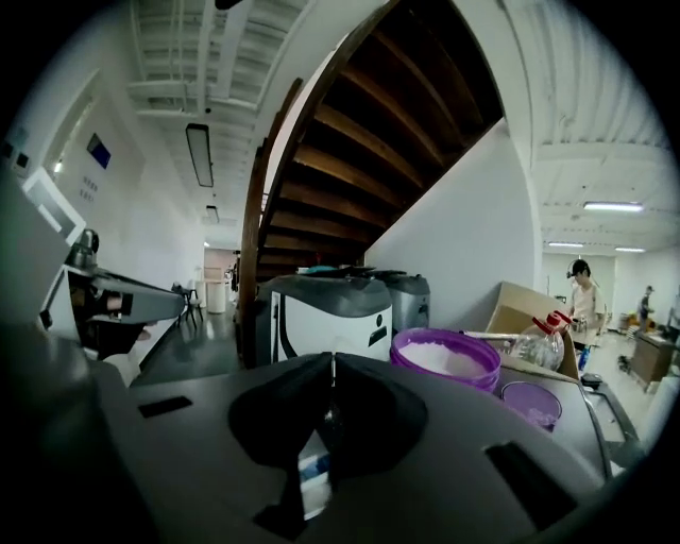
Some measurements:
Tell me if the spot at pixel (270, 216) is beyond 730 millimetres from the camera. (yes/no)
yes
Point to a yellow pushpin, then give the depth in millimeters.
There isn't a yellow pushpin in this view.
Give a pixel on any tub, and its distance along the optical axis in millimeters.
(446, 359), 239 millimetres
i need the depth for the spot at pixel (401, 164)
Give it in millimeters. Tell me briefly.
Looks like 1055 millimetres.
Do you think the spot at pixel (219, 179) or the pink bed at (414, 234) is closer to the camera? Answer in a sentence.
The camera can't see the pink bed from here.
